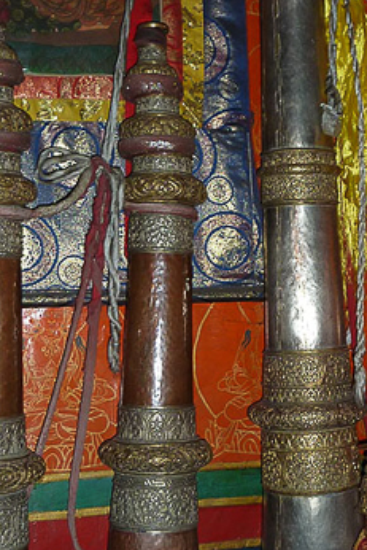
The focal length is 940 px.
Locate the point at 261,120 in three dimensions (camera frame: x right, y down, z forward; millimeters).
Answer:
(243, -475, 2926)

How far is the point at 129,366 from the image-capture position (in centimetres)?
259

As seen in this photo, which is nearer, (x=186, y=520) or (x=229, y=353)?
(x=186, y=520)

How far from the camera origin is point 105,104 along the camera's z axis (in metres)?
2.97

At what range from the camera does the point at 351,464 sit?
2674 mm

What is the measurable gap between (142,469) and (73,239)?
0.79m

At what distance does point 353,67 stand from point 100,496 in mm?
1510

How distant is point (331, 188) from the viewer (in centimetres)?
276

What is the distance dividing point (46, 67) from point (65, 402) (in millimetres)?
1020

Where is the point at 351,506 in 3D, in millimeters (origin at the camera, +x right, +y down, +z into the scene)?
(486, 669, 2656)

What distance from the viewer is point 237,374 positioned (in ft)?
9.99

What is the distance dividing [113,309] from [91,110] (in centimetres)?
63

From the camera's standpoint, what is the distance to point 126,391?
2.60 meters

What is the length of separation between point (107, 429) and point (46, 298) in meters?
0.45

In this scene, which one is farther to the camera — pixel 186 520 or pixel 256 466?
pixel 256 466

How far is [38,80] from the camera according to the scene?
2.94 meters

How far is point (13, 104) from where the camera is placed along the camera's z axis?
8.31 feet

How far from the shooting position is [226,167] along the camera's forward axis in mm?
3061

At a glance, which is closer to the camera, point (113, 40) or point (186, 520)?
point (186, 520)

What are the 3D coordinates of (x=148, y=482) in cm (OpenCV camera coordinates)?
(-9, 55, 251)

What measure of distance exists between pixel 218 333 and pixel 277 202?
513 millimetres
